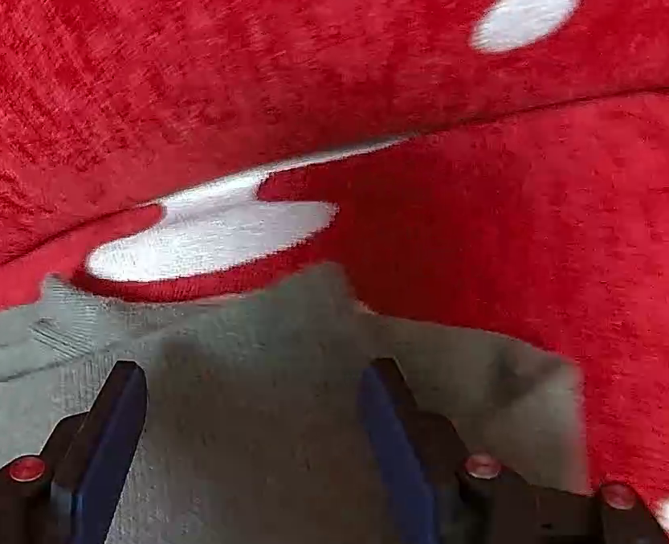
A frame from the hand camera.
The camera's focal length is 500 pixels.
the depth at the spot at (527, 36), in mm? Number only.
120
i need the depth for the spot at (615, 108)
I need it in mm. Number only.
170
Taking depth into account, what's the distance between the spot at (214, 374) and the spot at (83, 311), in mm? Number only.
58
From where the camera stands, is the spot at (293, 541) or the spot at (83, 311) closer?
spot at (293, 541)
